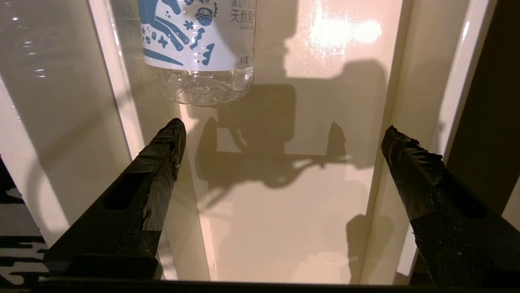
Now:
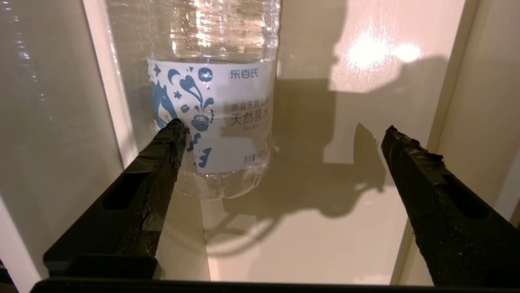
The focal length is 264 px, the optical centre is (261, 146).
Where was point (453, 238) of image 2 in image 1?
on the gripper
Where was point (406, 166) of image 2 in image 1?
on the gripper
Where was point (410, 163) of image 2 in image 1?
on the gripper
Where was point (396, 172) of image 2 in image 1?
on the gripper
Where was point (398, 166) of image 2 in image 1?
on the gripper
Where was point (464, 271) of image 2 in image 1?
on the gripper
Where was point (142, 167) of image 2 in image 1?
on the gripper
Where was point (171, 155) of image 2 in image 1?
on the gripper
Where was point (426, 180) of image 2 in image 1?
on the gripper
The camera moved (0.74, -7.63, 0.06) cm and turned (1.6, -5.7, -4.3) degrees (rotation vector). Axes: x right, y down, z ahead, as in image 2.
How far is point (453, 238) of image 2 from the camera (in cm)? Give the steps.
In image 1: it moves with the camera, so can't triangulate
Depth ≈ 7.5 cm
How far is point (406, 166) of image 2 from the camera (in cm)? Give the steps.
In image 1: it moves with the camera, so can't triangulate
Depth ≈ 10.8 cm
